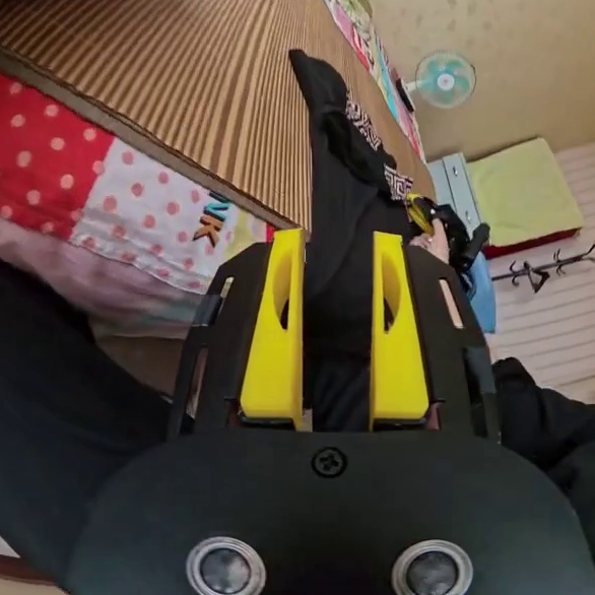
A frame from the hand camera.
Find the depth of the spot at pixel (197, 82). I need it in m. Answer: Roughly 0.22 m from the viewpoint.
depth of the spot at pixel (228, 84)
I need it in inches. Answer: I'd say 10 in.
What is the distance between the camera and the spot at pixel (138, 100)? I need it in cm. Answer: The depth is 17 cm.
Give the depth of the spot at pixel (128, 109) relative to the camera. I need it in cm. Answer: Close to 16 cm.
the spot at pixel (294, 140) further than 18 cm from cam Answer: Yes
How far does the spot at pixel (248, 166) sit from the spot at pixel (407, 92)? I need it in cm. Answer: About 187 cm.
